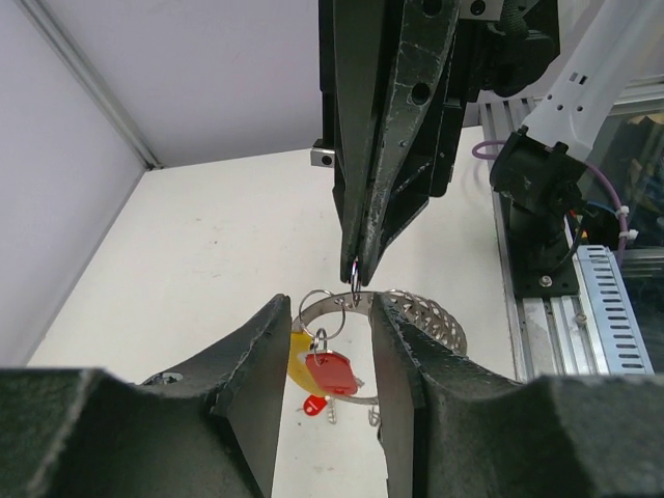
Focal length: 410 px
What is the Euclidean distance between pixel (54, 305) and pixel (78, 35)? I need it in cm. Reply in plain English.
The 3D distance between pixel (54, 305) and pixel (78, 35) comes to 48.6 cm.
Estimate depth: pixel (54, 305). I need it in cm. Reply in plain English.
The distance between the lens and pixel (54, 305) is 69.1 cm.
Answer this for the image: pixel (220, 119) closer to the camera than pixel (614, 409)?
No.
Of pixel (78, 35) and pixel (144, 394), which lies nearer to the camera? Reply in plain English.
In the comparison between pixel (78, 35) and pixel (144, 394), the closer to the camera is pixel (144, 394).
